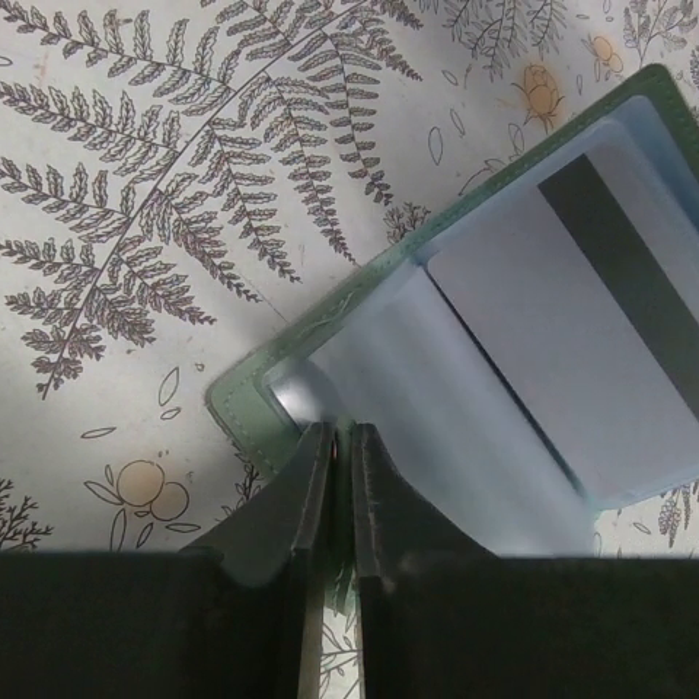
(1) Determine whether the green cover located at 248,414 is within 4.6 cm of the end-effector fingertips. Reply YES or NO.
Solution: YES
